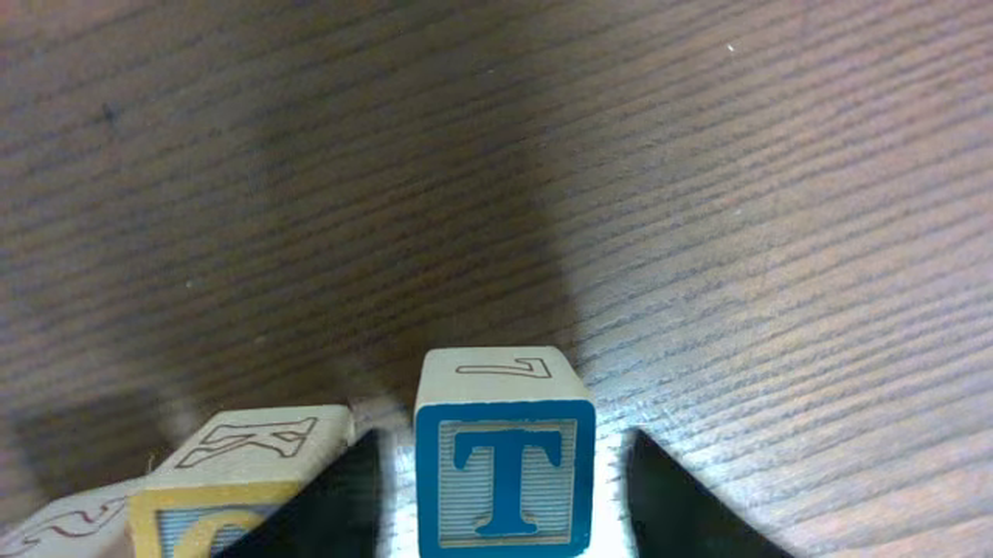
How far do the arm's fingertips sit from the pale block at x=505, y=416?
19 millimeters

